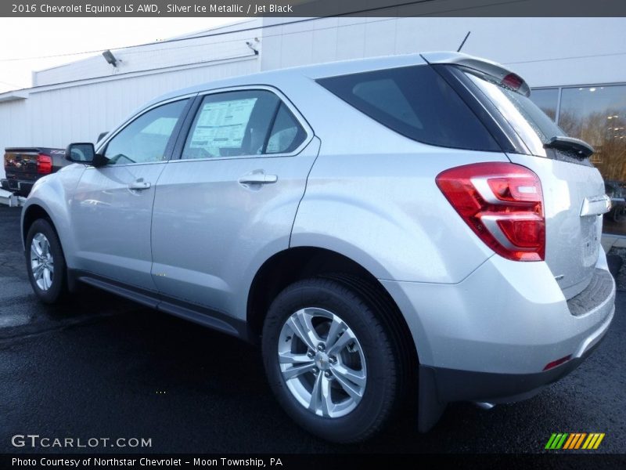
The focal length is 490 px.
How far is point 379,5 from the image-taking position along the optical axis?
10.7 meters

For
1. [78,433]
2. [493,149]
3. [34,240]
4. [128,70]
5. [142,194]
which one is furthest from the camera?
[128,70]

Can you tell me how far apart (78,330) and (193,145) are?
181 centimetres

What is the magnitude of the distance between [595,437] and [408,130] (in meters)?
1.84

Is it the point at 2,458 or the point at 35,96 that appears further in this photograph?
the point at 35,96

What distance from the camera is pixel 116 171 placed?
360cm

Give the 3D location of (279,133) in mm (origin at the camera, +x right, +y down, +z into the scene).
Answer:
(-181, -552, 2688)

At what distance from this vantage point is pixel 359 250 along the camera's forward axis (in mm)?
2141

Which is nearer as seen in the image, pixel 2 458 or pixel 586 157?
pixel 2 458

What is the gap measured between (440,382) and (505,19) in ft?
29.5

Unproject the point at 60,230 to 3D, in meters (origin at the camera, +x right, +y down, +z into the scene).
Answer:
(-2.06, -0.04, 4.02)

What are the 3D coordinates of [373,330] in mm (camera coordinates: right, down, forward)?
(260, 411, 2111)

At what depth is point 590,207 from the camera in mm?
2324

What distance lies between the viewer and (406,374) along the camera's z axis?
7.01ft

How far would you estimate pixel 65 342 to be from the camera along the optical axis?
11.7ft

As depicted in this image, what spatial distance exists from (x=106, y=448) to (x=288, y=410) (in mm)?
878

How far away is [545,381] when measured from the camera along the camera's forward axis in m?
1.95

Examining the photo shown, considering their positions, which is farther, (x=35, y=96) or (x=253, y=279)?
(x=35, y=96)

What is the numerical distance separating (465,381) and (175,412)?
1.55m

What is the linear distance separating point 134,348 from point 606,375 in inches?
129

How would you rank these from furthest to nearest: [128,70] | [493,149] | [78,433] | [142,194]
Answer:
[128,70]
[142,194]
[78,433]
[493,149]

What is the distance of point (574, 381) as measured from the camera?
10.5ft

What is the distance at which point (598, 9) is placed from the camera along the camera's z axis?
8344 mm
